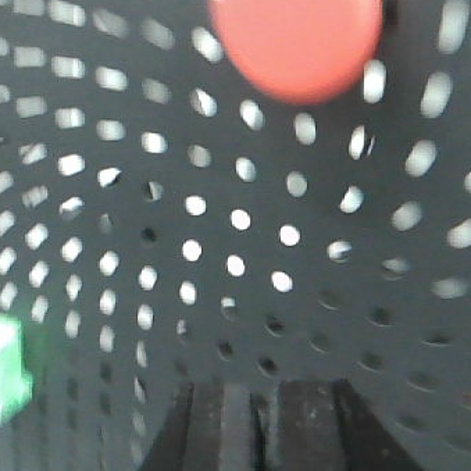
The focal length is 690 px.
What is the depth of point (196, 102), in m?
0.21
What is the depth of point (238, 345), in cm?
23.7
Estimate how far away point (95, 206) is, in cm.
24.3
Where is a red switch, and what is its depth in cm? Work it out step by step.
Pixel: (298, 10)
Opposite edges: (213, 20), (381, 20)
Size in the image = 381 - 213 = 168 px
Physical size: about 4.1 cm
Depth = focal length * physical size / size in the image = 690 * 4.1 / 168 = 16.8 cm
